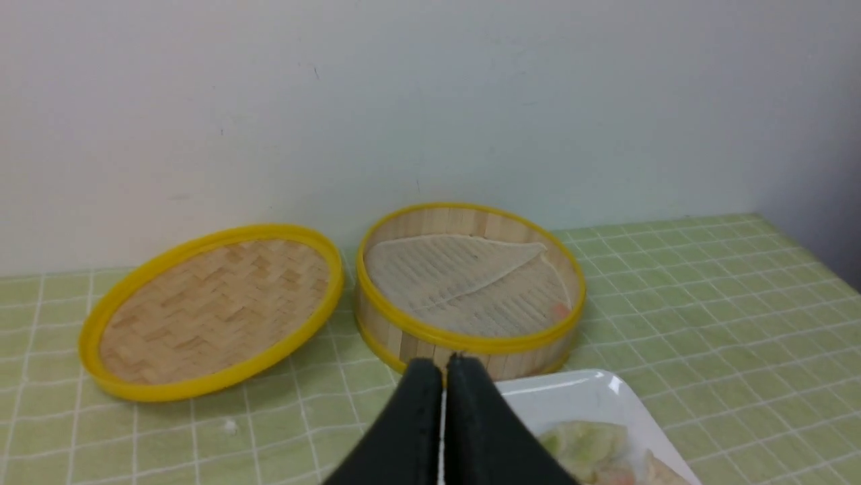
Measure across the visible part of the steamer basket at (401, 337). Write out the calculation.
Physical span ≈ 24.3 cm
Edges: (357, 281), (584, 300)
Span in pixels = √((584 − 357)² + (300 − 281)²) = 228 px
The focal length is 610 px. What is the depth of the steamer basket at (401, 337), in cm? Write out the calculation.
Depth = focal length × physical span ÷ span in pixels = 610 × 24.3 ÷ 228 = 65.0 cm
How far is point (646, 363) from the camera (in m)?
0.682
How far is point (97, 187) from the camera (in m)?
0.647
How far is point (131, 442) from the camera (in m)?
0.525
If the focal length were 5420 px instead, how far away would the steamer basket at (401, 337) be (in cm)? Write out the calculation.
Depth = focal length × physical span ÷ span in pixels = 5420 × 24.3 ÷ 228 = 577.7 cm
